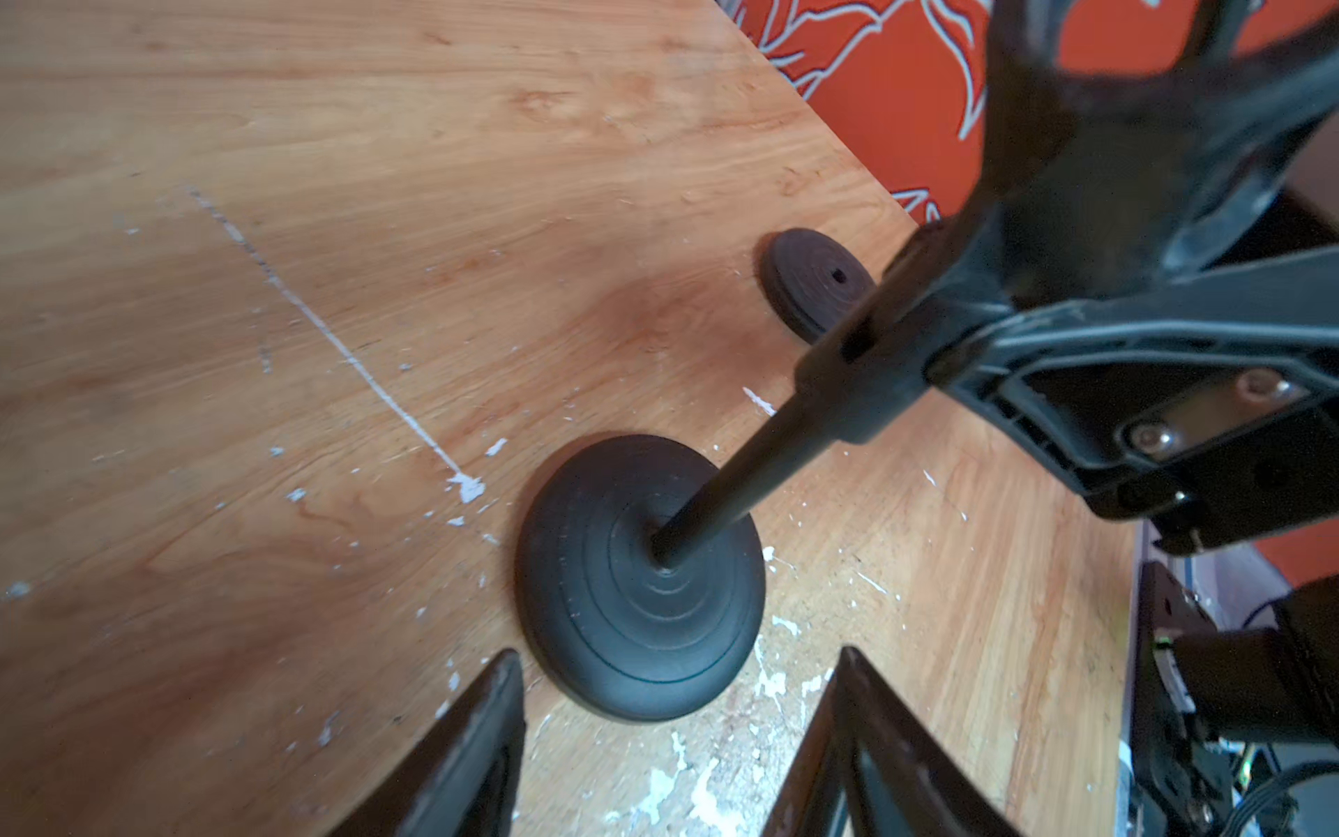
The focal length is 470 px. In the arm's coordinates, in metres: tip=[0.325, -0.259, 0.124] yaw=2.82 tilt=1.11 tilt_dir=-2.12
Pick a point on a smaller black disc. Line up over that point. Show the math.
Smaller black disc: pixel (644, 635)
Where the gripper would land: (561, 705)
Error right in the image: about 0.026 m
Error up in the image: about 0.022 m
Image right, in the arm's axes = (cos(yaw), sin(yaw)) = (cos(2.82), sin(2.82)) = (-0.949, 0.316)
Image up, in the arm's axes = (-sin(yaw), cos(yaw)) = (-0.316, -0.949)
Move = error right * image right + error up * image up = 0.026 * (-0.949, 0.316) + 0.022 * (-0.316, -0.949) = (-0.032, -0.013) m
Target = tip + move = (0.325, -0.259) + (-0.032, -0.013) = (0.293, -0.272) m
Distance to move = sqrt((-0.032)^2 + (-0.013)^2) = 0.035 m
Lined up already (within 0.02 m)? 0.035 >= 0.02, so no
